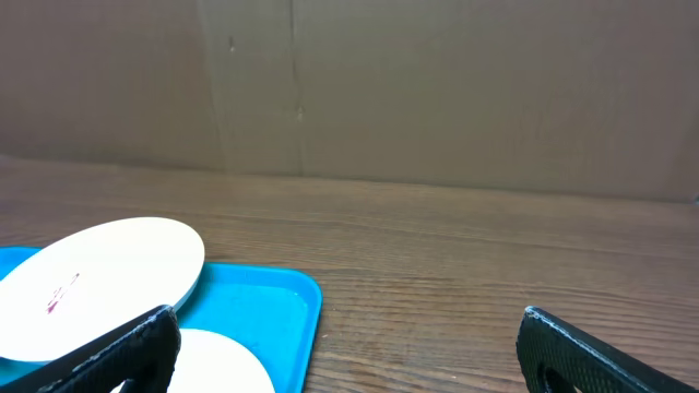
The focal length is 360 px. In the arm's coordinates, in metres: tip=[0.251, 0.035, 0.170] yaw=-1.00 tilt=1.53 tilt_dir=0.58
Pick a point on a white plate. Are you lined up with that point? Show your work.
White plate: at (122, 268)
Spot straight below the gripper: below the image
Error right in the image ~ -0.243 m
Error up in the image ~ 0.232 m
Image right, in the arm's axes = (cos(yaw), sin(yaw)) = (cos(-1.00), sin(-1.00)) = (0.540, -0.841)
Image up, in the arm's axes = (-sin(yaw), cos(yaw)) = (0.841, 0.540)
Move = error right * image right + error up * image up = -0.243 * (0.540, -0.841) + 0.232 * (0.841, 0.540) = (0.064, 0.330) m
Target = tip + move = (0.251, 0.035) + (0.064, 0.330) = (0.315, 0.365) m
Distance to move = sqrt(0.064**2 + 0.330**2) = 0.336 m
Lined up (within 0.02 m)? 0.336 >= 0.02, so no
